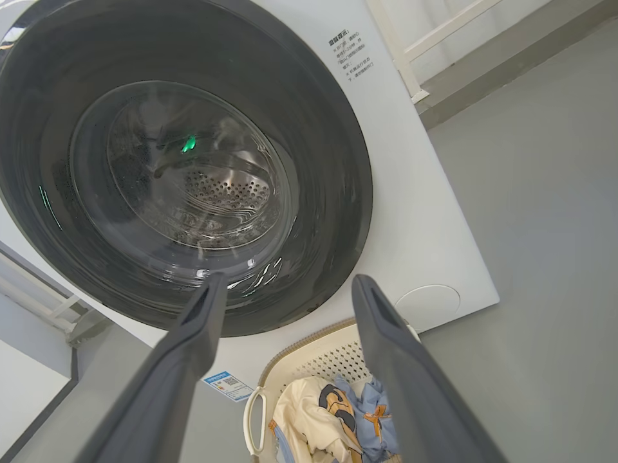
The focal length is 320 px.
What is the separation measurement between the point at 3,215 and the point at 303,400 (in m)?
0.499

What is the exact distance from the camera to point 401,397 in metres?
0.072

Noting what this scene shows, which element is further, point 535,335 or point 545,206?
point 545,206

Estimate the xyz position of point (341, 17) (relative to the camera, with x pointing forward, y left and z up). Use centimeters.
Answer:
(30.1, -3.0, 20.1)

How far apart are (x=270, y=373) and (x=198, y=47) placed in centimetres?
49.0

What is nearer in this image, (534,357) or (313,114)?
(313,114)

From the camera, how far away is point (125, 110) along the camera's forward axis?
1.162ft

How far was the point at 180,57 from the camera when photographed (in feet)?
0.954

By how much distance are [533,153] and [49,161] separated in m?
0.916

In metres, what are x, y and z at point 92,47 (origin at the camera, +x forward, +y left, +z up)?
(0.283, 0.206, 0.177)

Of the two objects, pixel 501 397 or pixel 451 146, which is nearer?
pixel 501 397

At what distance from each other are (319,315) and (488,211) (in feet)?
1.439

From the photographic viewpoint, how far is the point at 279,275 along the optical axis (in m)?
0.447

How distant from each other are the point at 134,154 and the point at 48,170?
0.333 feet

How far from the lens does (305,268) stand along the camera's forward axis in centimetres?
43.4

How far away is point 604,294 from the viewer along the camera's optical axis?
1.572 ft

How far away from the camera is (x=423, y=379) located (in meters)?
0.072

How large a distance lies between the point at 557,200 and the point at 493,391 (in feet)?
1.275

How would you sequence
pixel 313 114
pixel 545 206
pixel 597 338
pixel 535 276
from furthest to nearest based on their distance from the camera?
pixel 545 206
pixel 535 276
pixel 597 338
pixel 313 114

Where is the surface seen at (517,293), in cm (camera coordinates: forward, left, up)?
(55.0, -33.6, -10.1)

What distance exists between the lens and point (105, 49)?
11.23 inches

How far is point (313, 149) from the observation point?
0.340 m

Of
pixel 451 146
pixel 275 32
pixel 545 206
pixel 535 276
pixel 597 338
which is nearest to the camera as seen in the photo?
pixel 275 32
